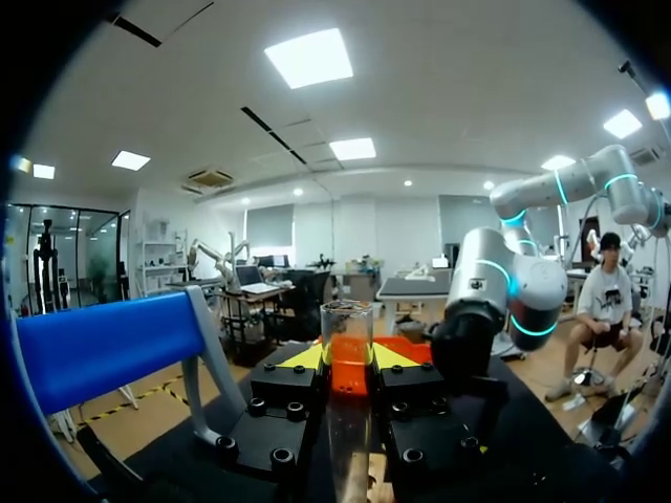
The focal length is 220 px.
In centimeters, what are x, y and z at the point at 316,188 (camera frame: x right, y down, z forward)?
(-64.8, -156.5, 448.9)

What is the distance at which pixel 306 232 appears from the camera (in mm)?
5510

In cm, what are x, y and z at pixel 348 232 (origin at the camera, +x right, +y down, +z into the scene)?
(4.1, -71.9, 527.8)

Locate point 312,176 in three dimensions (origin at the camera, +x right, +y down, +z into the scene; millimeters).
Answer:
(-620, -1569, 3833)

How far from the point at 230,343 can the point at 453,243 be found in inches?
194.44

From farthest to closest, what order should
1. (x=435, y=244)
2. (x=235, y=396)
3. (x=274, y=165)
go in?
(x=435, y=244) → (x=274, y=165) → (x=235, y=396)

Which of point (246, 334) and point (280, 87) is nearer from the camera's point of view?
point (280, 87)

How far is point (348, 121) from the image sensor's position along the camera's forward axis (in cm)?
222.4

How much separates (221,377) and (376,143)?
3.197 m

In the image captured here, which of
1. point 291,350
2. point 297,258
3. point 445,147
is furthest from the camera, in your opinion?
point 297,258

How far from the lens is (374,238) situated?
5.170 m

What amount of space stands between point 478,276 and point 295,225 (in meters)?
5.573

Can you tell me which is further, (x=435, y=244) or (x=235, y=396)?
(x=435, y=244)

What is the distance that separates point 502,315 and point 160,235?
16.151 feet

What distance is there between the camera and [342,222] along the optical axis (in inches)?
208.59

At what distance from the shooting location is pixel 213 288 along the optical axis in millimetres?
4033

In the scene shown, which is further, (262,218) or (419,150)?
(262,218)

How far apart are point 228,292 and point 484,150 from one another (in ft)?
12.654

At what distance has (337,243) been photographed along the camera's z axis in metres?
5.351

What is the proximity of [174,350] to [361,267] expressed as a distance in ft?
12.972

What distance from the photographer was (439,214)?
4941 mm

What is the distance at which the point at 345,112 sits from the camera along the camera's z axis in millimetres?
2053

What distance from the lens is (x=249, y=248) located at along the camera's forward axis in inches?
129.53
